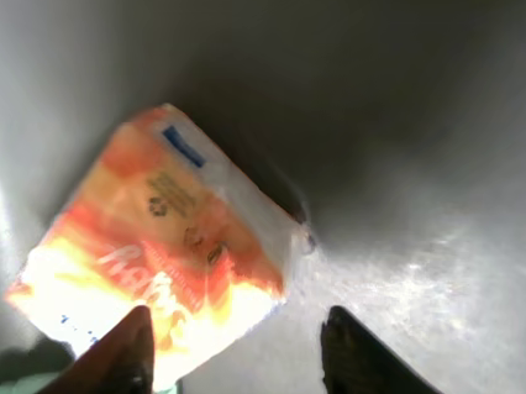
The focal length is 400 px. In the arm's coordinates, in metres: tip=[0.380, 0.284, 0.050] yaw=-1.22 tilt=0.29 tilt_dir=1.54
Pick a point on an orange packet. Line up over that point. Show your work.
Orange packet: pixel (164, 242)
Where the gripper would land: (231, 329)
Offset right in the picture: about -0.017 m
Offset up in the picture: about 0.020 m
Picture right, in the arm's axes = (cos(yaw), sin(yaw)) = (cos(-1.22), sin(-1.22)) = (0.344, -0.939)
Picture up, in the arm's axes = (-sin(yaw), cos(yaw)) = (0.939, 0.344)
Move = offset right * picture right + offset up * picture up = -0.017 * (0.344, -0.939) + 0.020 * (0.939, 0.344) = (0.013, 0.023) m
Target = tip + move = (0.380, 0.284) + (0.013, 0.023) = (0.393, 0.307) m
Distance to move = sqrt(0.013^2 + 0.023^2) = 0.026 m
Lined up already (within 0.02 m)? 0.026 >= 0.02, so no
